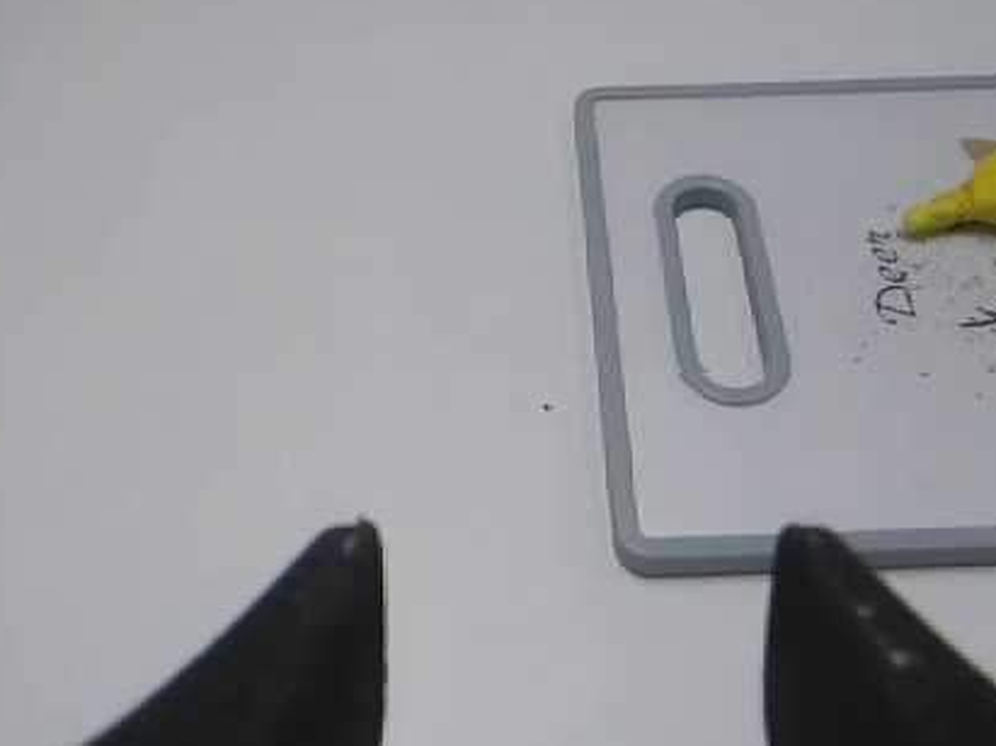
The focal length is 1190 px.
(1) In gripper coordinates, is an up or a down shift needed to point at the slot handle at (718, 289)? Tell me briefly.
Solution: It's down.
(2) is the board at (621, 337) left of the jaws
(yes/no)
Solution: No
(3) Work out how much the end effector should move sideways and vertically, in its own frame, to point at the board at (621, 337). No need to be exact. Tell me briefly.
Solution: You'd move 1 inch to the right and 4 inches down.
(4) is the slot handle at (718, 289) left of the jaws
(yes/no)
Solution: No
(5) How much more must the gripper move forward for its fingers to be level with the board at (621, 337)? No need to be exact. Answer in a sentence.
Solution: Along where the gripper points, the separation between its tips and the board at (621, 337) is 12 inches.
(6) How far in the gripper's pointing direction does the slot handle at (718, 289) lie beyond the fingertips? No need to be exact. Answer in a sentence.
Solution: The remaining forward travel before the fingers are even with the slot handle at (718, 289) is 13 inches.
